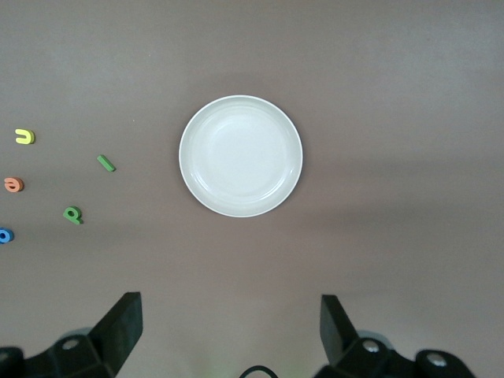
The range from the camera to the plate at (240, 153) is 50.9 centimeters.
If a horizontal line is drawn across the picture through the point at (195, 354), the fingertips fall above it.
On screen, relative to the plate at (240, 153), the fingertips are lower.
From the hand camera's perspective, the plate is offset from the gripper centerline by 8.1 centimeters up.
